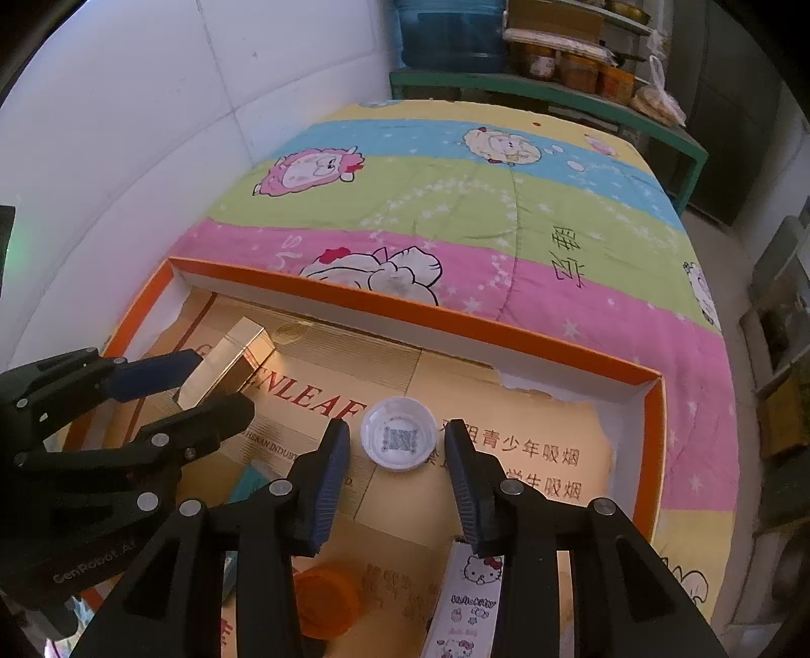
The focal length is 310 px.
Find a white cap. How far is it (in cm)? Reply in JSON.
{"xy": [398, 430], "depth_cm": 12.6}
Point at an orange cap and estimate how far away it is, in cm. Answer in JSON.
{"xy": [327, 597], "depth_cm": 8.7}
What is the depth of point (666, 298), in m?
0.160
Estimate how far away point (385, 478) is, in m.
0.121
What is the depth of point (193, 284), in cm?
18.9
